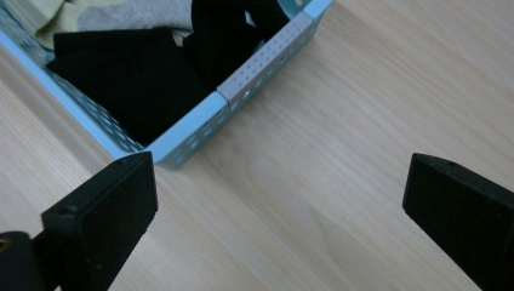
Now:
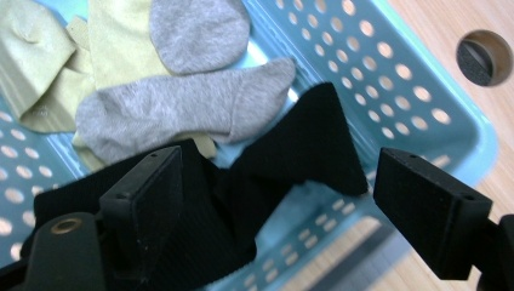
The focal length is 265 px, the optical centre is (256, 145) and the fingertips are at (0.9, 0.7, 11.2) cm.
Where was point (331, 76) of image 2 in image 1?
out of view
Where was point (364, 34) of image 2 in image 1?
out of view
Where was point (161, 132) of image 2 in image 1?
[142, 25]
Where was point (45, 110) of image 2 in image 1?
[53, 35]
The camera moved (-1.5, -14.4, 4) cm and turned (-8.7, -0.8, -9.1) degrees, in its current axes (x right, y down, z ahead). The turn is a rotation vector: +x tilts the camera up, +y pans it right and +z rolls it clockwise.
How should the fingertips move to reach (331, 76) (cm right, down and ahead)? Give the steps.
Same point in image 1: out of view, so can't triangulate
Depth ≈ 19.3 cm
Right of the camera = (x − centre x) × depth / focal length = (331 − 256) × 19.3 / 265 = 5.5 cm
Down from the camera = (y − centre y) × depth / focal length = (76 − 145) × 19.3 / 265 = -5.0 cm
From the fingertips = (right, down, depth) − fingertips = (5.5, -5.0, 19.3) − (0.9, 0.7, 11.2) = (4.6, -5.7, 8.1) cm
Is that point where the fingertips would close? no
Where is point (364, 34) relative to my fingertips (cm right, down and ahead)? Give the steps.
Same point in image 1: out of view, so can't triangulate
Depth ≈ 14.4 cm
Right of the camera = (x − centre x) × depth / focal length = (364 − 256) × 14.4 / 265 = 5.9 cm
Down from the camera = (y − centre y) × depth / focal length = (34 − 145) × 14.4 / 265 = -6.0 cm
From the fingertips = (right, down, depth) − fingertips = (5.9, -6.0, 14.4) − (0.9, 0.7, 11.2) = (5.0, -6.7, 3.2) cm
Is that point where the fingertips would close? no
